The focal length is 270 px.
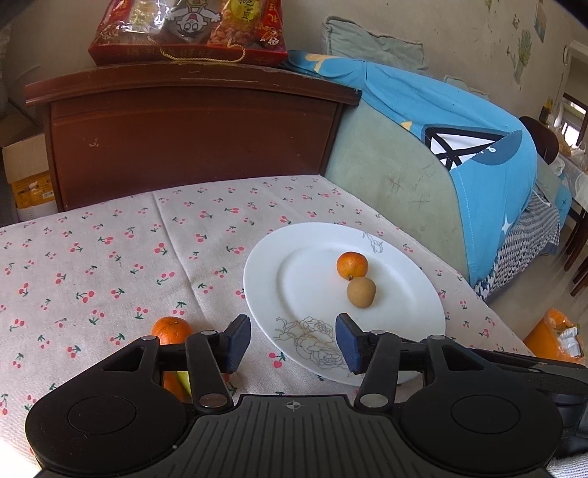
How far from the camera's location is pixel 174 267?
0.236 meters

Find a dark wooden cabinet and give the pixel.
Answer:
[191,135]

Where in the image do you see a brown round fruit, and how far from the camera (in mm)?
(361, 292), 239 mm

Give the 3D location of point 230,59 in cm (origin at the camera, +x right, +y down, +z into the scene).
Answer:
(-12.4, -37.6, 42.2)

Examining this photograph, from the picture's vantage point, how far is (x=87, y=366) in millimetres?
143

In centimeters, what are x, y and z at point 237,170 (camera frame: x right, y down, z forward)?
(-8.7, -12.6, 39.4)

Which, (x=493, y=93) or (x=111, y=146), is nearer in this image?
(x=111, y=146)

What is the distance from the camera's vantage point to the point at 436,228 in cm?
32.9

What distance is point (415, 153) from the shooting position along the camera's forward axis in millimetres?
330

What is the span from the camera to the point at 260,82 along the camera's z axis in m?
0.306

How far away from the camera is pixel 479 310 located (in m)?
0.279

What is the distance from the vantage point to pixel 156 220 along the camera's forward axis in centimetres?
27.8

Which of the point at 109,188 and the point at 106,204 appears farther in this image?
the point at 109,188

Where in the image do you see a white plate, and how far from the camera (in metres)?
[294,253], 0.282 metres

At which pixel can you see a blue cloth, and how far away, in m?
(459, 121), 0.264 m

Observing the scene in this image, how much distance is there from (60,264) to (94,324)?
9.0 cm

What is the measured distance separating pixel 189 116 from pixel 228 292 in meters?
0.236

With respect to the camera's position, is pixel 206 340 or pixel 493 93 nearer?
pixel 206 340

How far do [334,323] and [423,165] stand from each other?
24.6 centimetres

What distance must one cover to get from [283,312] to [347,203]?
0.250 metres

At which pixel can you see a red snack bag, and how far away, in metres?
(187,29), 0.342 metres

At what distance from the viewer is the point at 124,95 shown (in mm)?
238
